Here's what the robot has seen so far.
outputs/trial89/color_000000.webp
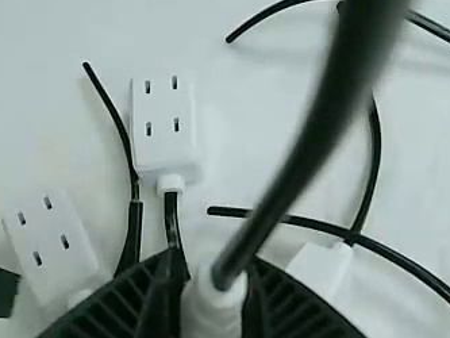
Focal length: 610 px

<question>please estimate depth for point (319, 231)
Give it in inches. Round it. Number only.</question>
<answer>9</answer>
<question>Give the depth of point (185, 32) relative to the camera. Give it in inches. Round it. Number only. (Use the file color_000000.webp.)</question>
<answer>12</answer>
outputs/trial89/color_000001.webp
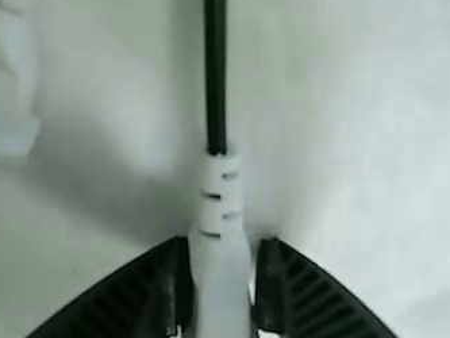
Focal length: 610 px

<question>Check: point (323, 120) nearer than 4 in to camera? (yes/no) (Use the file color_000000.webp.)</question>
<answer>Yes.</answer>
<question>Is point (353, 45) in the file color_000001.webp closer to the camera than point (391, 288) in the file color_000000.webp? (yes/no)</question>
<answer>Yes.</answer>
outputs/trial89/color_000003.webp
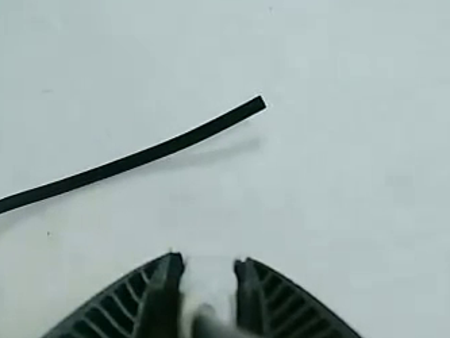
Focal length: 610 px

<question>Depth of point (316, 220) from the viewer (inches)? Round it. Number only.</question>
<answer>9</answer>
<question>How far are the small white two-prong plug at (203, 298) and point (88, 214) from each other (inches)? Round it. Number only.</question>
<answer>5</answer>
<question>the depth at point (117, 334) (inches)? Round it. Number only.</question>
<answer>4</answer>
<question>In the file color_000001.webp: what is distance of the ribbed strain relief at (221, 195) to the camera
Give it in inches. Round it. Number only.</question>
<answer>4</answer>
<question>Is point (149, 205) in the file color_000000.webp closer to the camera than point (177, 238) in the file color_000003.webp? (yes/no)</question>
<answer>No.</answer>
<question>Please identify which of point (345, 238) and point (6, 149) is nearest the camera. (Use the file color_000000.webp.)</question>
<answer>point (345, 238)</answer>
